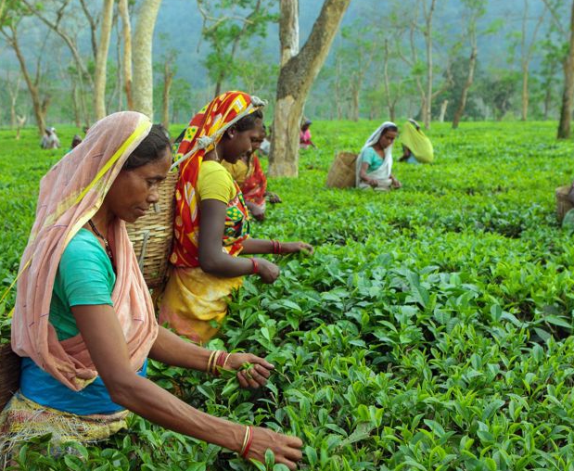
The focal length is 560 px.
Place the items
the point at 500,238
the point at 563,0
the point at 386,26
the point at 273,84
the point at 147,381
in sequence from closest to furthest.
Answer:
the point at 147,381
the point at 500,238
the point at 563,0
the point at 386,26
the point at 273,84

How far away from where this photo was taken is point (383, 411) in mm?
2018

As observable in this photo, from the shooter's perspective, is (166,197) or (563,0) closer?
(166,197)

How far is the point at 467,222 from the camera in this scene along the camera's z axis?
239 inches

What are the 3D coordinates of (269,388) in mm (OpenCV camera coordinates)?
(-72, 623, 2255)

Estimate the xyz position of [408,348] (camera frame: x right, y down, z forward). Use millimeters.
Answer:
(560, 520, 2581)

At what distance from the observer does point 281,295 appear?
3.15 metres

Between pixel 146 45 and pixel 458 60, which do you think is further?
pixel 458 60

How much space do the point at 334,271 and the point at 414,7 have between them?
46.7 metres

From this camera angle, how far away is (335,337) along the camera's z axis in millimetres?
2574

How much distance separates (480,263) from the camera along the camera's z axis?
3711 millimetres

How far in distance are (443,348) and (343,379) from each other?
20.3 inches

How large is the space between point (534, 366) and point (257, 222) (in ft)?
13.1

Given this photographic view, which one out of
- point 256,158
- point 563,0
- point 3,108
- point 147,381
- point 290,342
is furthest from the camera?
point 3,108

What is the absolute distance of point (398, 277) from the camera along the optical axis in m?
3.18

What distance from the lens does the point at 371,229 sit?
537cm

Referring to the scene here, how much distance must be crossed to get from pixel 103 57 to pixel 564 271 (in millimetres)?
12909

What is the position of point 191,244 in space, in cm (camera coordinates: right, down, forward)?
(-51, 5, 296)

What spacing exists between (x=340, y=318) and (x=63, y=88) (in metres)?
77.1

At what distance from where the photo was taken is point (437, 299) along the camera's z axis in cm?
302

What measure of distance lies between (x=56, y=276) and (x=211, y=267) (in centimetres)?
109

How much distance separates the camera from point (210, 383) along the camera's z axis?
2283 mm

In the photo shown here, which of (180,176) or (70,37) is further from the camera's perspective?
(70,37)
